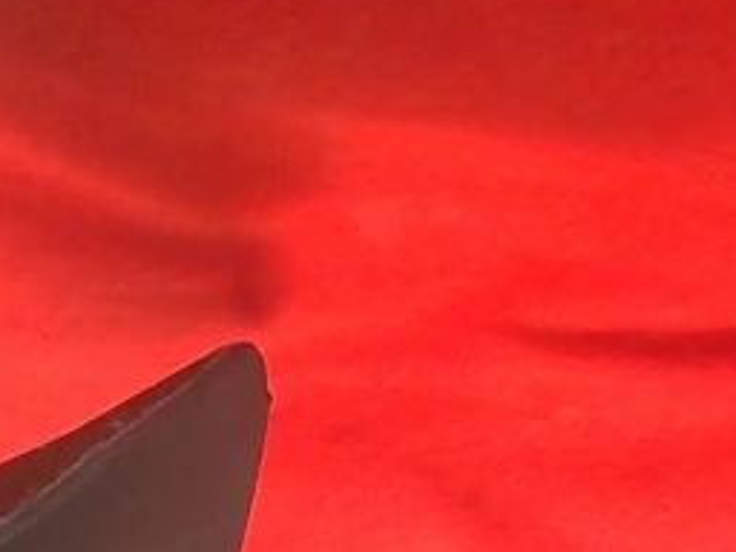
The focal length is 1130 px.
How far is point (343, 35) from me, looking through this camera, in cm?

13.7 cm

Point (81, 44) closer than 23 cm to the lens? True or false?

true

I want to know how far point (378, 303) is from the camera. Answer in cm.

16.9 cm

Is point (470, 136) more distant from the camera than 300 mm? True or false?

false

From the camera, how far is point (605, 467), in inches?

7.2 in

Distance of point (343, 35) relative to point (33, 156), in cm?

4.5 cm

